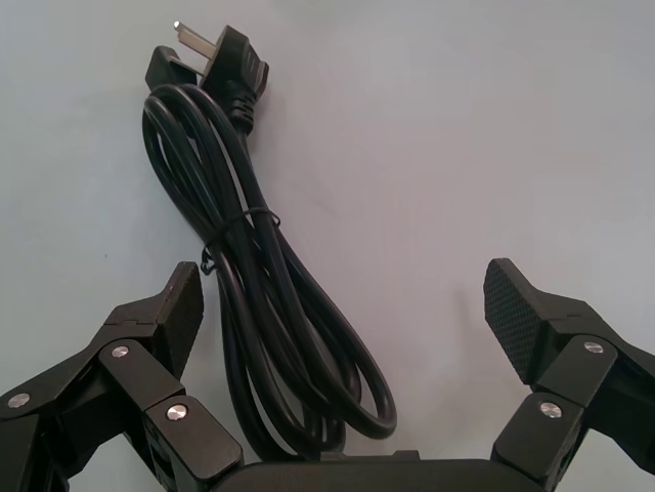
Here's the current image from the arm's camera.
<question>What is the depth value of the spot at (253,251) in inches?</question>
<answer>7.3in</answer>
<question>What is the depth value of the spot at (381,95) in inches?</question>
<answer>10.5in</answer>
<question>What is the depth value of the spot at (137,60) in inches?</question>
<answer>11.2in</answer>
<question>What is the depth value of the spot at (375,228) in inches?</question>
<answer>9.3in</answer>
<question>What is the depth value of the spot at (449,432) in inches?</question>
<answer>7.8in</answer>
